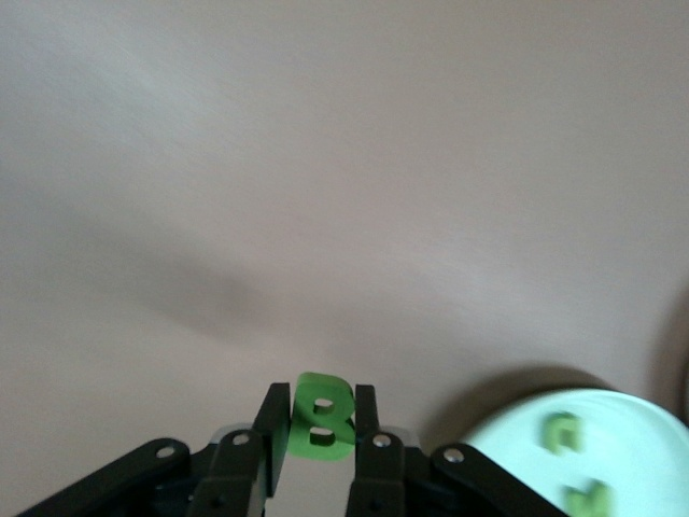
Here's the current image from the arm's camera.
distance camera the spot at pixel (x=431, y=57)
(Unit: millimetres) 237 millimetres from the camera.
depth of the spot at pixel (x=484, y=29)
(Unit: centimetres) I'd estimate 23.9 centimetres.
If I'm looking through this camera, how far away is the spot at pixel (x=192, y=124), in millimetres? Somewhere near 224 millimetres.
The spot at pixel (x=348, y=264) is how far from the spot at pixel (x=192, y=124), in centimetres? Around 11.5 centimetres, point to point.
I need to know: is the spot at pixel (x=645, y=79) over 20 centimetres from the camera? yep
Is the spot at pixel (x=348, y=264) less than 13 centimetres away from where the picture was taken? nope
